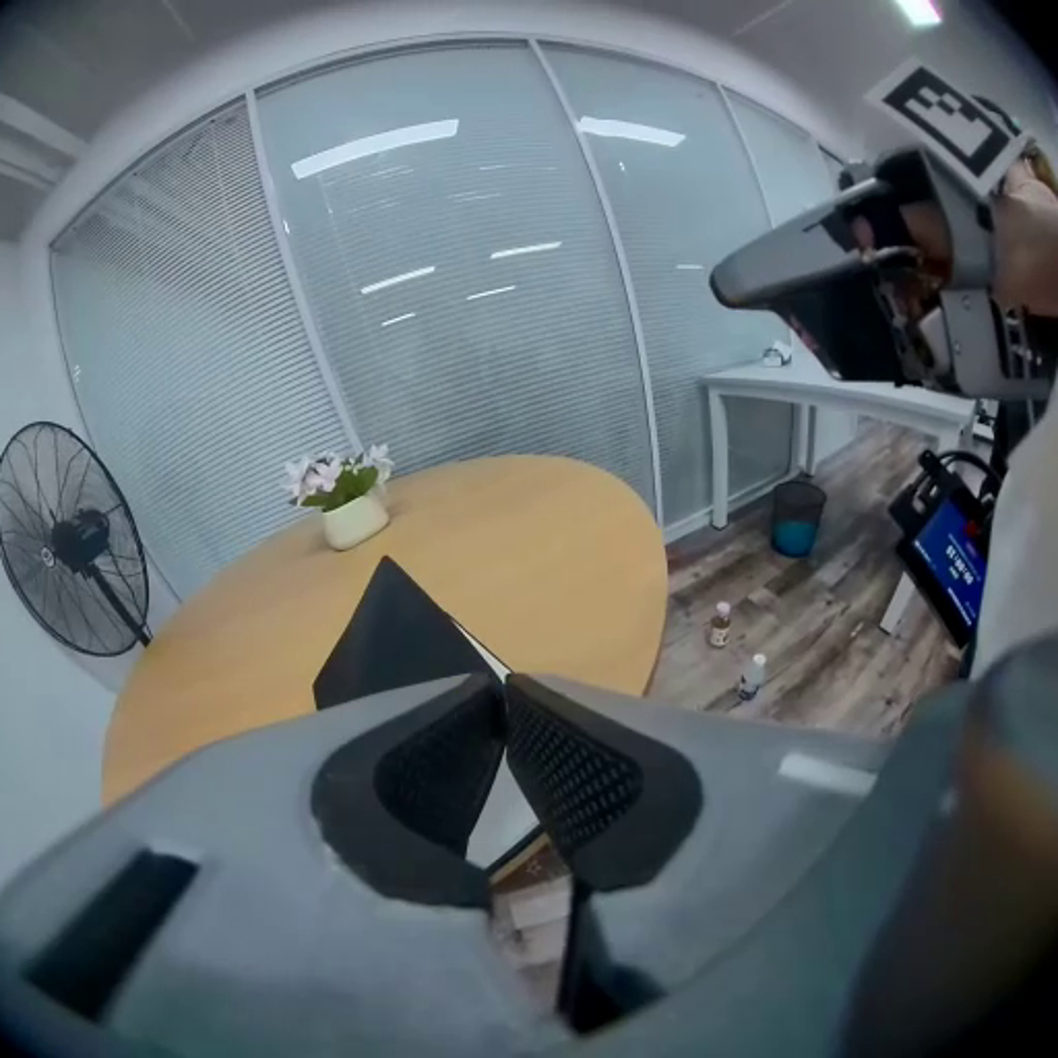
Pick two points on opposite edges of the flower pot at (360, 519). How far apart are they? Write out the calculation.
Actual size ≈ 12.6 cm
Edge pixels: (324, 536), (385, 509)
Size in pixels = sqrt((385 - 324)^2 + (536 - 509)^2) = 67 px
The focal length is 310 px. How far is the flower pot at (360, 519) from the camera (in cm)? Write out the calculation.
Depth = focal length * actual size / size in pixels = 310 * 12.6 / 67 = 58.3 cm
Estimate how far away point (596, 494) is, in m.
0.468
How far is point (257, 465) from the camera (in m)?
0.918
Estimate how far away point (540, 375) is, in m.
1.034
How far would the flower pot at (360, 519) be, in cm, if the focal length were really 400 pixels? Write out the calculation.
Depth = focal length * actual size / size in pixels = 400 * 12.6 / 67 = 75.2 cm
